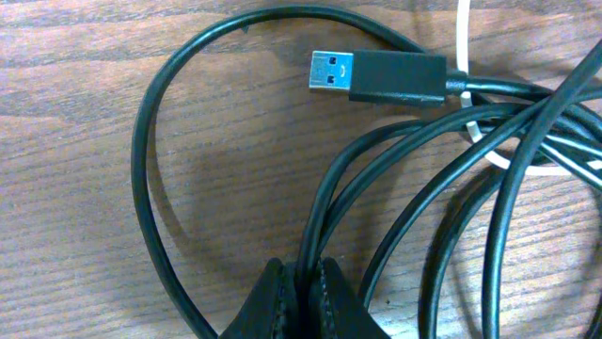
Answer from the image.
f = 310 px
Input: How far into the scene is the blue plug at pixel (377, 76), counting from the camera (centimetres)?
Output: 9.8
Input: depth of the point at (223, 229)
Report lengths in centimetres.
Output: 10.8
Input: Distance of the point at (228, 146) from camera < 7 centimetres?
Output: no
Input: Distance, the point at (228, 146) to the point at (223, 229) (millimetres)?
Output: 29
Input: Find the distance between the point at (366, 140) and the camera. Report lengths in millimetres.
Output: 100
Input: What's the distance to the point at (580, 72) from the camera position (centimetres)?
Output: 8.7
